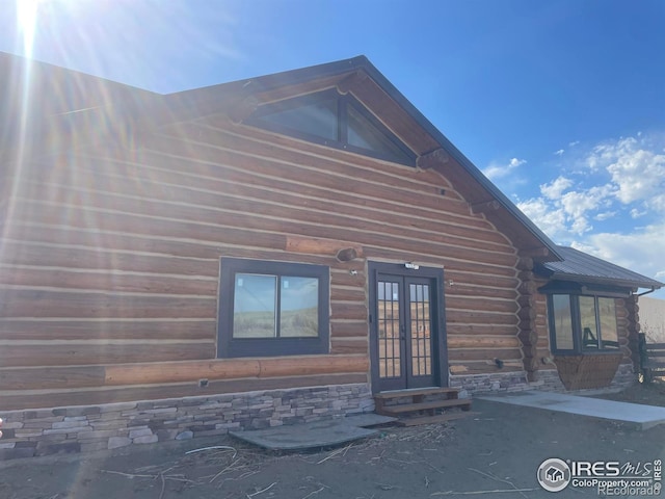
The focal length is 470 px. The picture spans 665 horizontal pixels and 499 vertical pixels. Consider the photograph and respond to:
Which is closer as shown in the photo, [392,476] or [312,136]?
[392,476]

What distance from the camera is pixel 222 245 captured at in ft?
20.9

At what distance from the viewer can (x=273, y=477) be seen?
15.0 ft

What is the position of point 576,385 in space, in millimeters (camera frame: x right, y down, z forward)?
(5525, 3075, 10727)

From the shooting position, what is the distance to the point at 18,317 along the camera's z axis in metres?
4.93

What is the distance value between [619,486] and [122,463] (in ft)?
16.8

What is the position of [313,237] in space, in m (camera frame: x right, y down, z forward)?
(-0.30, -0.18, 7.28)

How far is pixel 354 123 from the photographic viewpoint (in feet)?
27.2

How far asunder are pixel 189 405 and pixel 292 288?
6.90 ft

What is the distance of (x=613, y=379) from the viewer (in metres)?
11.8

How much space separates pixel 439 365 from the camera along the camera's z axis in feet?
27.7

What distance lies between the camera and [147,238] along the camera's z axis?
5809 millimetres

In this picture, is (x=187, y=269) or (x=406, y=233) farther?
(x=406, y=233)

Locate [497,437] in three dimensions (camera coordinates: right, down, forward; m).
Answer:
(2.24, 2.55, 6.43)

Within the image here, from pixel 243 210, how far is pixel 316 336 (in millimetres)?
2132

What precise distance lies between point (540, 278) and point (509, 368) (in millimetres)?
2228

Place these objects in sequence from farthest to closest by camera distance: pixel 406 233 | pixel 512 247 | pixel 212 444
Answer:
pixel 512 247 → pixel 406 233 → pixel 212 444

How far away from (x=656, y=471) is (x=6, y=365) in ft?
22.9

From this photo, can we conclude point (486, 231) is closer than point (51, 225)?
No

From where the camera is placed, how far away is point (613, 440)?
6215 mm

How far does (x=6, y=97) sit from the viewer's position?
4773mm

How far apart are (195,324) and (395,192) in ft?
14.0

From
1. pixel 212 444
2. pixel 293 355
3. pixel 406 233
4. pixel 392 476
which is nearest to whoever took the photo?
pixel 392 476
